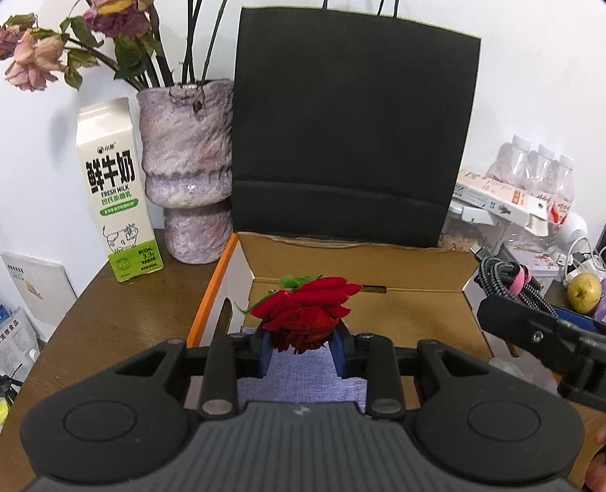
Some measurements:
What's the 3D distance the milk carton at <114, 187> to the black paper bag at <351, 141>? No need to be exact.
Roughly 27cm.
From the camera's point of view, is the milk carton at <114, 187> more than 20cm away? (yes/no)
Yes.
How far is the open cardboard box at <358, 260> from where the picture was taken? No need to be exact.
Roughly 34cm.
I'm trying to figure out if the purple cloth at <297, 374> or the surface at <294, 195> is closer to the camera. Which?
The purple cloth at <297, 374>.
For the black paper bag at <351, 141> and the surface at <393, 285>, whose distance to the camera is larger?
The surface at <393, 285>.
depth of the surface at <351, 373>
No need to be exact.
Roughly 10cm.
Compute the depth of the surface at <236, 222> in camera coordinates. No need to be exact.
Roughly 34cm.
